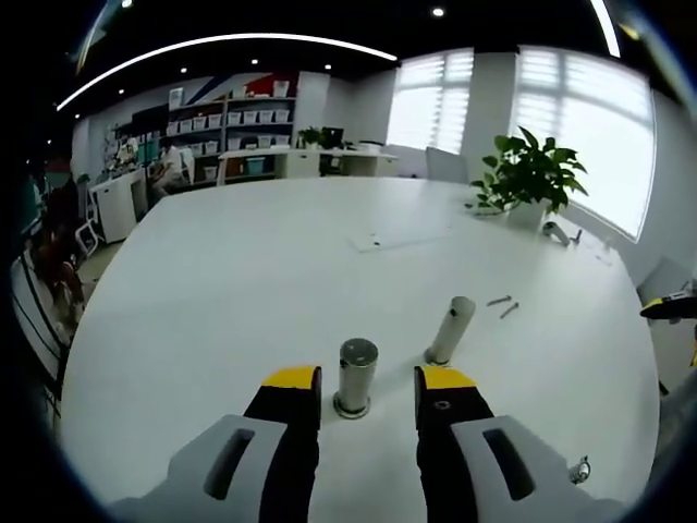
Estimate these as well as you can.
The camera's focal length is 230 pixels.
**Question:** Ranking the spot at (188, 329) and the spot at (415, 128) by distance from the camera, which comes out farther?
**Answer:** spot at (415, 128)

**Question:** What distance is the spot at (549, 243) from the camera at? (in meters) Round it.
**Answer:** 0.6

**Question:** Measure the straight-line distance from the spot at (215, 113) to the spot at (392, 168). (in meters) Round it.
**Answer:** 3.8

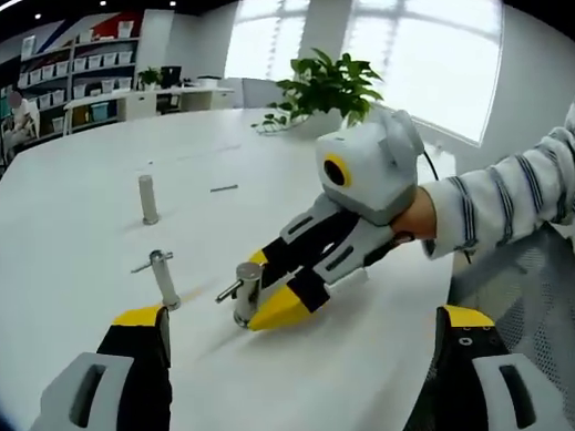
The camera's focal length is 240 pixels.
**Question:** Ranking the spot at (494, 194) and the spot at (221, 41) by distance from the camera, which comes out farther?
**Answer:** spot at (221, 41)

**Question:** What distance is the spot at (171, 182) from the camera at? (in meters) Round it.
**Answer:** 0.4

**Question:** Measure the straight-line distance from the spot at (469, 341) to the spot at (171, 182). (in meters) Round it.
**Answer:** 0.4

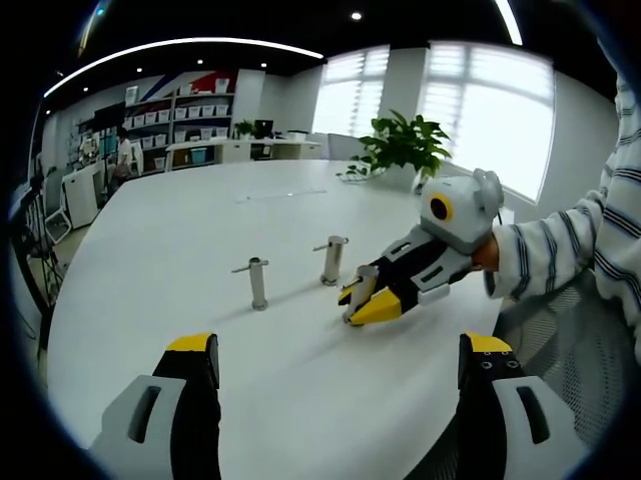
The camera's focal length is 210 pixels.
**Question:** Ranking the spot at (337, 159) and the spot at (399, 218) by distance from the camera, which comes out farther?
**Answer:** spot at (337, 159)

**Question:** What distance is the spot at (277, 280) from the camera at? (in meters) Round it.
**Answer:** 0.3

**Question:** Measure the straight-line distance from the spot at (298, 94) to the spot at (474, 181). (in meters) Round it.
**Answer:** 5.4

